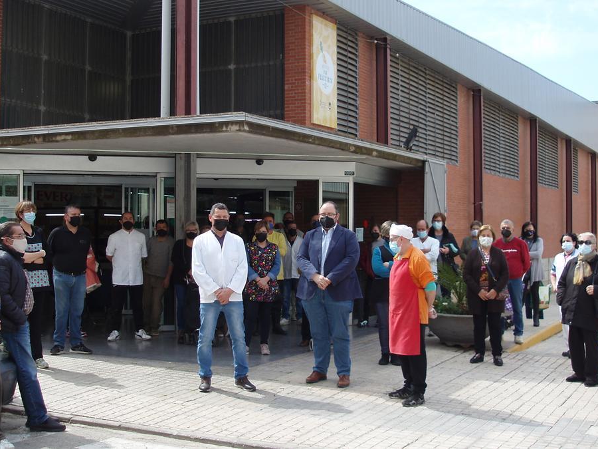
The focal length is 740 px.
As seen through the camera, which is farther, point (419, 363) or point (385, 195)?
point (385, 195)

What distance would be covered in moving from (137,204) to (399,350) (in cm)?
653

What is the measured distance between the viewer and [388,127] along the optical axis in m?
16.2

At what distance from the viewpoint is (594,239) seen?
27.9ft

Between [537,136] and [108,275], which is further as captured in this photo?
[537,136]

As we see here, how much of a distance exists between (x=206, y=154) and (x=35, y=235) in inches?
140

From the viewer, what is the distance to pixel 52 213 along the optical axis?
1371 cm

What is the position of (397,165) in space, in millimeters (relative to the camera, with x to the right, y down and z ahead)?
(1873, -1123, 14013)

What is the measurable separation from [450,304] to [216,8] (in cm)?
766

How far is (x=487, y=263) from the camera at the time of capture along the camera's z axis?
9378 mm

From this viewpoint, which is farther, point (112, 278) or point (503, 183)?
point (503, 183)

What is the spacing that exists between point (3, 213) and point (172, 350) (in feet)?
11.5

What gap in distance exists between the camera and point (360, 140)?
11.1m

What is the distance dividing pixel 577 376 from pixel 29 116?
1097 centimetres

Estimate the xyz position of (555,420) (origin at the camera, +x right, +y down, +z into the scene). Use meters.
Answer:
(2.35, 1.80, 6.79)

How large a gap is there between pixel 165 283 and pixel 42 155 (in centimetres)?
271

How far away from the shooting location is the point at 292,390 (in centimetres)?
780

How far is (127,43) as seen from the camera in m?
16.5

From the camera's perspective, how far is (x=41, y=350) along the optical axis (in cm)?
834

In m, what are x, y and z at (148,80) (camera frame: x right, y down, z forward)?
(-3.34, -3.18, 16.31)

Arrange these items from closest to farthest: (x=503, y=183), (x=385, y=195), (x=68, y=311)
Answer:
(x=68, y=311)
(x=385, y=195)
(x=503, y=183)

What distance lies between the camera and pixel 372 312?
12.8 metres

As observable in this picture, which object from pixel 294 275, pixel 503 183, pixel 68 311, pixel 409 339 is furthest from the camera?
pixel 503 183
